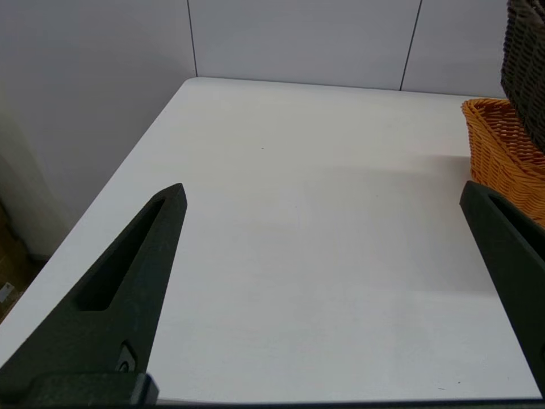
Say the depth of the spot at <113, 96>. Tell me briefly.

From the viewpoint of this photo, the spot at <113, 96> is 78.4 centimetres away.

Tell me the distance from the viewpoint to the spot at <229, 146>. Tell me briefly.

From the viewpoint of this photo, the spot at <229, 146> is 53.7 centimetres away.

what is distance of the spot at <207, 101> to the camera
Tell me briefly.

The camera sees the spot at <207, 101> at a depth of 65.0 centimetres.

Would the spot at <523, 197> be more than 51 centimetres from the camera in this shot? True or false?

false

